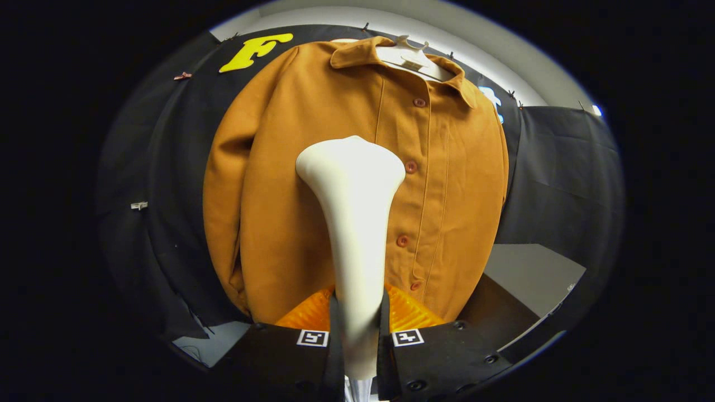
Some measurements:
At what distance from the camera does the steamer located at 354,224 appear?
11.3 cm
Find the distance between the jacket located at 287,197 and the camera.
16.4 cm
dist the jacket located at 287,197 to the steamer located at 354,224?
8.6 cm
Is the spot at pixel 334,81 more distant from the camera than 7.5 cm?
yes
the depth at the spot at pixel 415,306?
9.8 cm
